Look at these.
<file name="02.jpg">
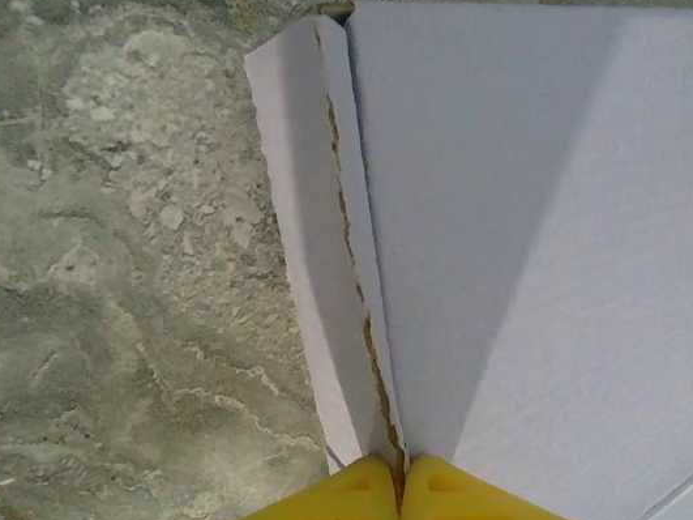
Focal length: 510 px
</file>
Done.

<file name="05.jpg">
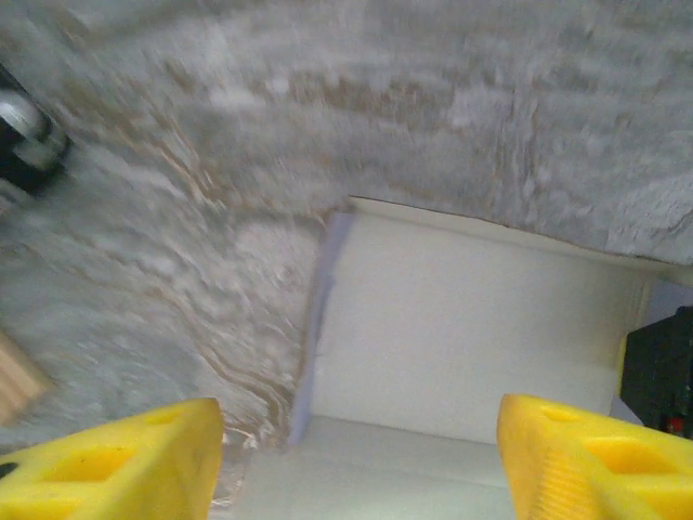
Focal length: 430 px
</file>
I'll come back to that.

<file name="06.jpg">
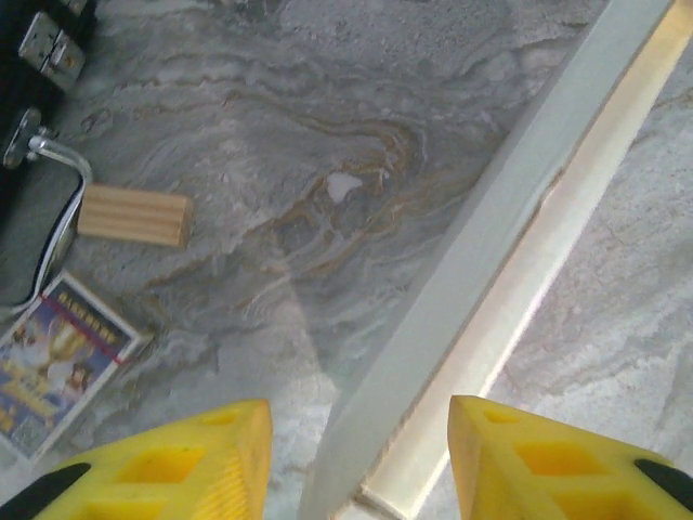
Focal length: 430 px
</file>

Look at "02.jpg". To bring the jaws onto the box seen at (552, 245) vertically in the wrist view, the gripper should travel 36 millimetres up.
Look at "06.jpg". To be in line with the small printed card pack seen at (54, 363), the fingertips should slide 165 millimetres left.
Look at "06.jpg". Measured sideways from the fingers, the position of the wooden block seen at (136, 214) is 129 millimetres left.
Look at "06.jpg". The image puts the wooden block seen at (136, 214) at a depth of 246 millimetres.
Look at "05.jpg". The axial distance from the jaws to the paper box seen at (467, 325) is 170 millimetres.
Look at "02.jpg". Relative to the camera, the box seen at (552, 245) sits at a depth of 106 millimetres.
